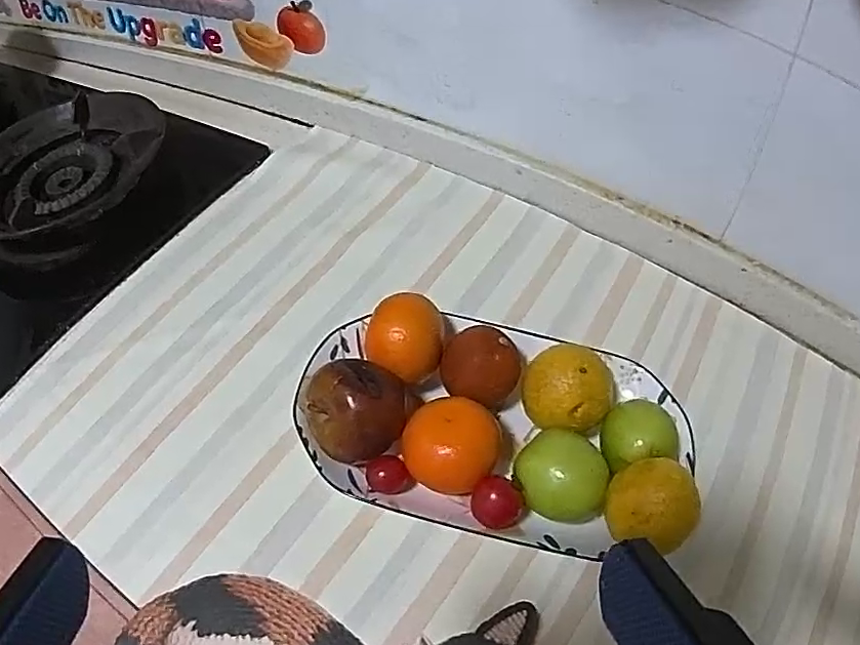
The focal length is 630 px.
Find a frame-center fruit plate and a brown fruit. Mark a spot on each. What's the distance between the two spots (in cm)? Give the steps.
Frame-center fruit plate: pixel (567, 538), depth: about 36.4 cm
Brown fruit: pixel (356, 408), depth: about 37.8 cm
Difference in the image plane: about 15.5 cm
Depth difference = 37.8 - 36.4 = 1.4 cm
Distance = sqrt(difference in the image plane^2 + depth difference^2) = sqrt(15.5^2 + 1.4^2) = 15.6 cm
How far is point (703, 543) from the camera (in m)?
0.37
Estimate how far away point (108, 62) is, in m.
0.80
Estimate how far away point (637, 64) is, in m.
0.40
